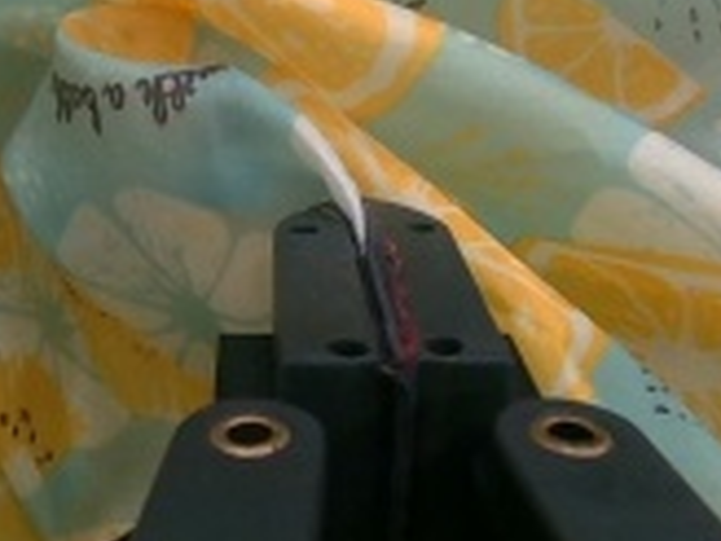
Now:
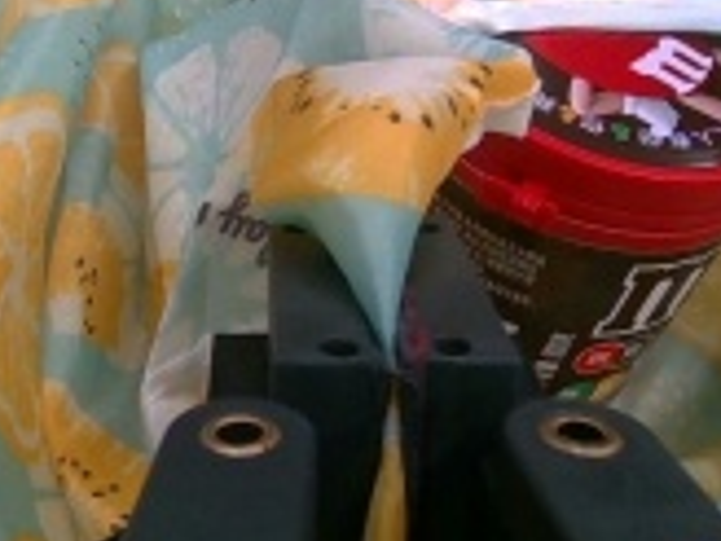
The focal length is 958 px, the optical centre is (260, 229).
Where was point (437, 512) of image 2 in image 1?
on the gripper
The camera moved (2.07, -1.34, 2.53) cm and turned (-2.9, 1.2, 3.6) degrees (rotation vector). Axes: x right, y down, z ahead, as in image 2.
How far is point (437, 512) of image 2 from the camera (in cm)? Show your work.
In image 1: it moves with the camera, so can't triangulate
Depth ≈ 8.1 cm
